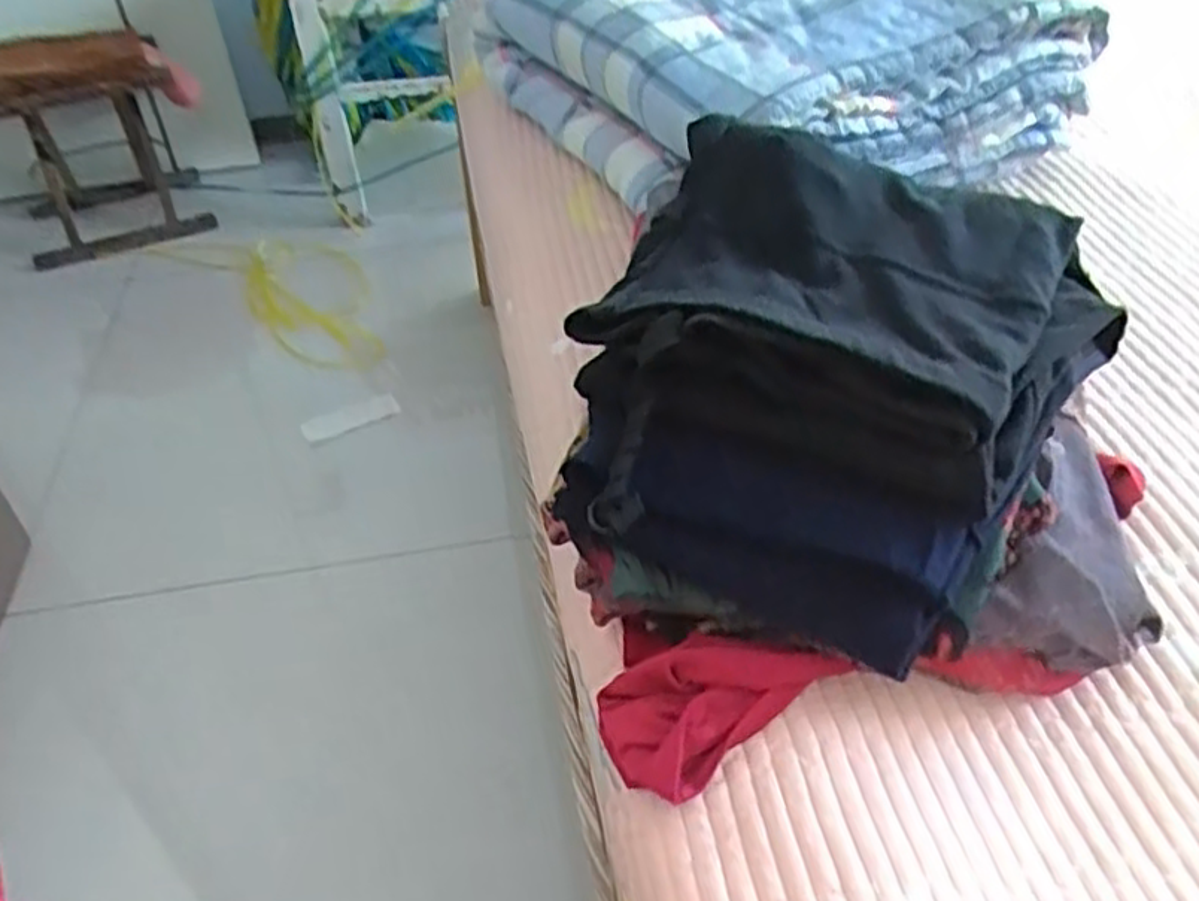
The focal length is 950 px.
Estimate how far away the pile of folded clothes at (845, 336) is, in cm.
46.5
